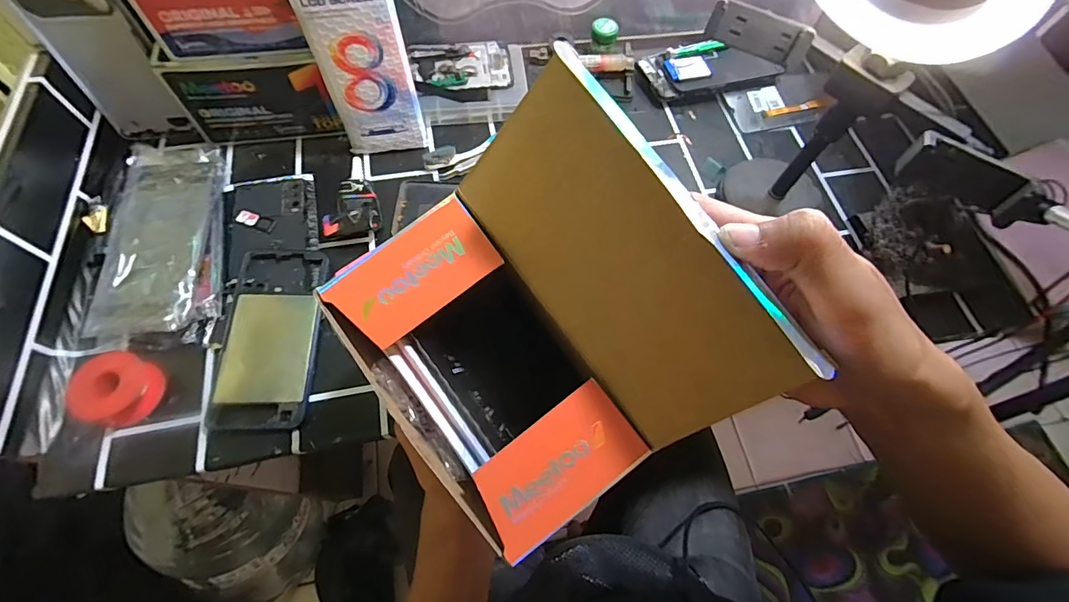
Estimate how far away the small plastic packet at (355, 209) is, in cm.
45.4
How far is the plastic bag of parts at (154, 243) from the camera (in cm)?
42.6
